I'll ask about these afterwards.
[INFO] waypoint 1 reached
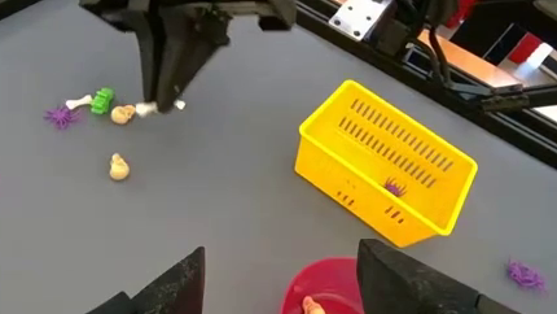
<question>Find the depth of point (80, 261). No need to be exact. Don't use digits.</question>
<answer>Two hundred ninety-one millimetres</answer>
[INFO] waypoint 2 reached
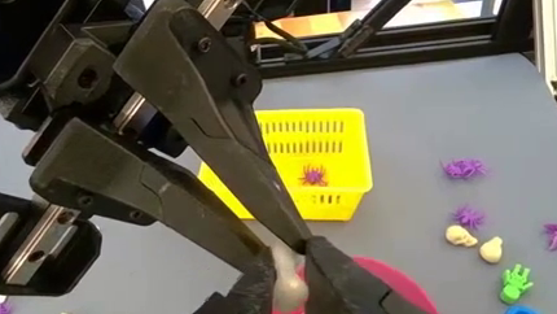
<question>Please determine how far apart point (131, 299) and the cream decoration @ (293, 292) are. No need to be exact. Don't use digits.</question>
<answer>Three hundred nine millimetres</answer>
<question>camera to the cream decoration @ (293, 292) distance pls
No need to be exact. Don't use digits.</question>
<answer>Ninety-one millimetres</answer>
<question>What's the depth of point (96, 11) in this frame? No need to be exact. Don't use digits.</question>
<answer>One hundred thirty-nine millimetres</answer>
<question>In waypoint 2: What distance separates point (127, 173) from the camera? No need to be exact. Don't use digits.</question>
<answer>One hundred twenty-six millimetres</answer>
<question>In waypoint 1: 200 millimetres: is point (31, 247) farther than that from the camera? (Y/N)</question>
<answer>Y</answer>
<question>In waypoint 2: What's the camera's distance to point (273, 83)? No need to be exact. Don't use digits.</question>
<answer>Five hundred eighty-five millimetres</answer>
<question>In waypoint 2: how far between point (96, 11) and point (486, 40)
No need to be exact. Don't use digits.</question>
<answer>Five hundred eighty-one millimetres</answer>
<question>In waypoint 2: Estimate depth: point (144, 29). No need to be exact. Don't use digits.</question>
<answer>One hundred twenty-one millimetres</answer>
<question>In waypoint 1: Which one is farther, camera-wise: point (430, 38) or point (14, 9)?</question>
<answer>Point (430, 38)</answer>
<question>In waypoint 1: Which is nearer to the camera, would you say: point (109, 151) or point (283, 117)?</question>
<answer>Point (109, 151)</answer>
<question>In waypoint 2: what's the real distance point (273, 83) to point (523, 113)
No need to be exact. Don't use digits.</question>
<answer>Two hundred ninety-eight millimetres</answer>
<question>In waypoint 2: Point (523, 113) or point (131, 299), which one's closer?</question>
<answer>Point (131, 299)</answer>
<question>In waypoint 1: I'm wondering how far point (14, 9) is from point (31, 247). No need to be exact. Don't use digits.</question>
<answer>Two hundred eighty-three millimetres</answer>
